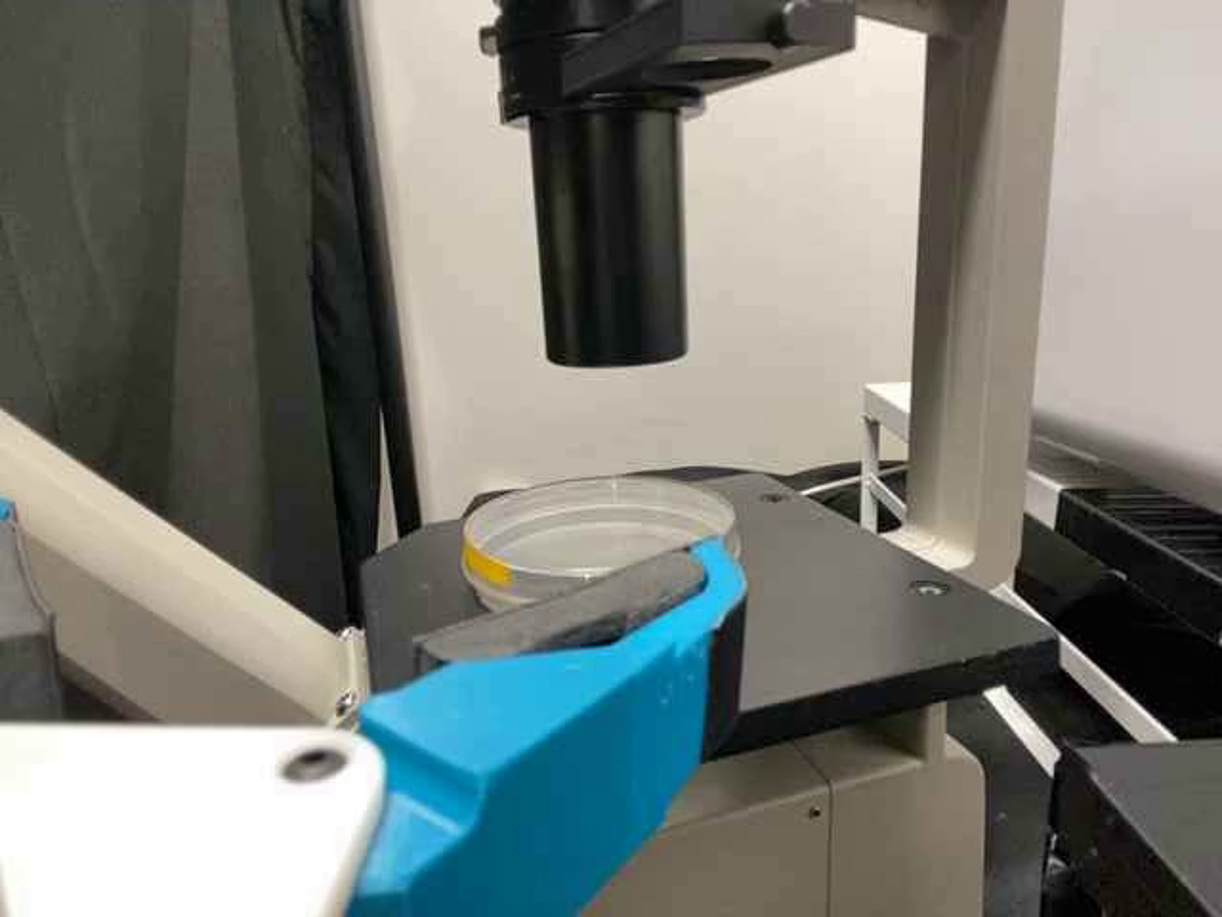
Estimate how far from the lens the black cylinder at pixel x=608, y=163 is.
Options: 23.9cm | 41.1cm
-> 23.9cm
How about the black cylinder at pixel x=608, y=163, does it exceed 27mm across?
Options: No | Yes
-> Yes
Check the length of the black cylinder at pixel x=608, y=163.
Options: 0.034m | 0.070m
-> 0.070m
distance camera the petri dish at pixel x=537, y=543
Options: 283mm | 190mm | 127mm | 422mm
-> 283mm
